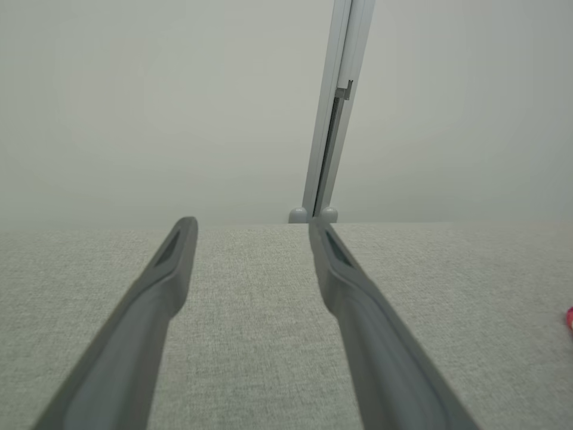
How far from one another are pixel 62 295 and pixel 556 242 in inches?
19.87

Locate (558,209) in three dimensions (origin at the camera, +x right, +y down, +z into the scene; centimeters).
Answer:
(73.3, -1.6, 82.2)

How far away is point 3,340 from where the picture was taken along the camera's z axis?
0.16 m

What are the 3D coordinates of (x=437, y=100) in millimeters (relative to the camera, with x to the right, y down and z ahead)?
(300, -229, 598)

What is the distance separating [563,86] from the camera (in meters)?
0.64

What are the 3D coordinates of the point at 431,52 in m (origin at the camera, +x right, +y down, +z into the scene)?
(0.268, -0.301, 0.549)

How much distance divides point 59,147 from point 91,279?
40.0cm

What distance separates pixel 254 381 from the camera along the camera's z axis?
0.521 ft

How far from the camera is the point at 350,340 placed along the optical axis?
0.07 meters

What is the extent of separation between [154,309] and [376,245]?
0.874 feet

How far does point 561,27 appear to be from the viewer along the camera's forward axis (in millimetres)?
577

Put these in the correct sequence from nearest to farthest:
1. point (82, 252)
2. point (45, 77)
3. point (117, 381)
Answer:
point (117, 381) < point (82, 252) < point (45, 77)

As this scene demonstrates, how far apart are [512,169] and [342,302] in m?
0.84

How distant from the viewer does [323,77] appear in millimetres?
528

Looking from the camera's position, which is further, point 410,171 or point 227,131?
point 410,171

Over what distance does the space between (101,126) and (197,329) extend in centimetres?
45.6

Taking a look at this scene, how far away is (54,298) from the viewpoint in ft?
0.63

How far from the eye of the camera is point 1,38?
1.259 ft

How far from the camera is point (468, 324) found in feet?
0.71

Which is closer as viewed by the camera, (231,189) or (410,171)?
(231,189)

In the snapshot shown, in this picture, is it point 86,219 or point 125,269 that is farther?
point 86,219

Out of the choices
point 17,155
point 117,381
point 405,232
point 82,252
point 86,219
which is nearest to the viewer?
point 117,381

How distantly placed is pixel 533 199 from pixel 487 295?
2.366 feet
